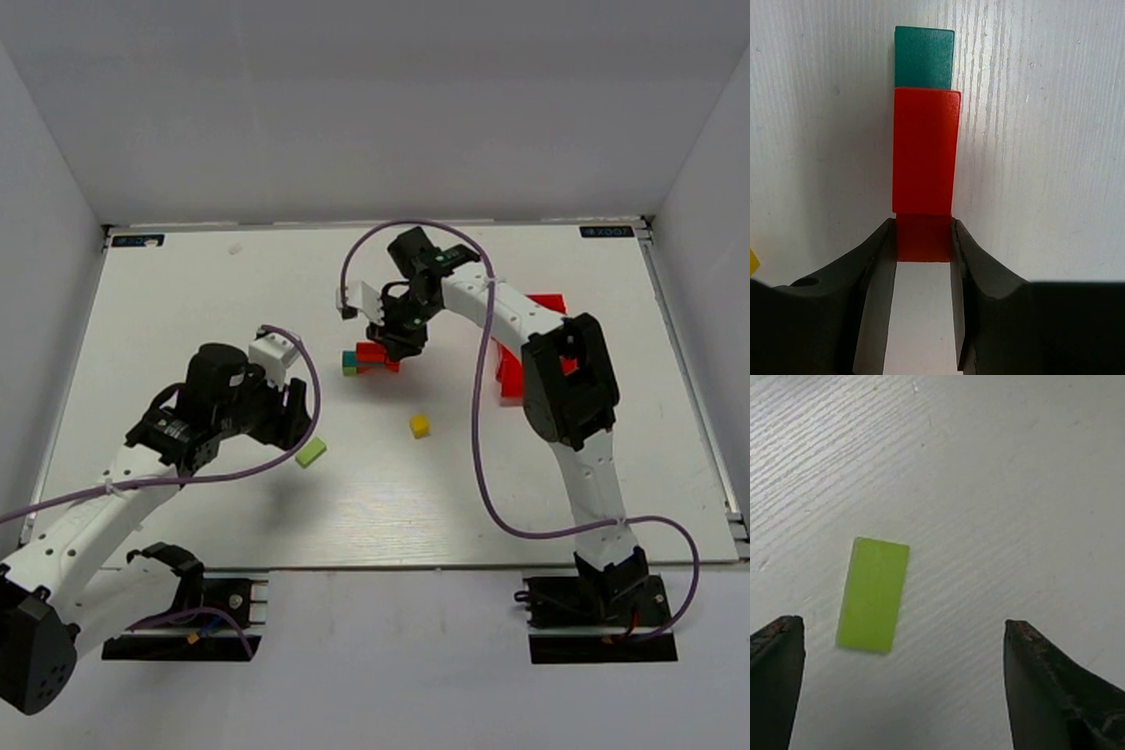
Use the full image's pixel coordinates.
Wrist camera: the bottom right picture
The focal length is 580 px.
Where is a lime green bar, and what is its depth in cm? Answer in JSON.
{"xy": [872, 593], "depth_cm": 26.2}
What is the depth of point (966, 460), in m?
0.282
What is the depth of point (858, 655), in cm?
27.0
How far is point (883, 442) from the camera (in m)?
0.275
